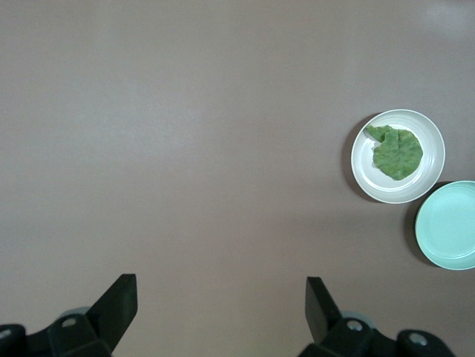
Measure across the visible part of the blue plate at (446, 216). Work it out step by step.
Physical size: about 18.5 cm
Edge pixels: (445, 185), (445, 268)
Size in pixels = 268 - 185 = 83 px
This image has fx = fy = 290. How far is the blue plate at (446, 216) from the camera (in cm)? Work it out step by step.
Depth = focal length * physical size / size in pixels = 290 * 18.5 / 83 = 64.6 cm
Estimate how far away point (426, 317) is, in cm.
66.6
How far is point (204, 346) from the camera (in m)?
0.67
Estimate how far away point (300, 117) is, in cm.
61.5
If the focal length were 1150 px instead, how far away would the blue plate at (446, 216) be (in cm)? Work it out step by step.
Depth = focal length * physical size / size in pixels = 1150 * 18.5 / 83 = 256.3 cm
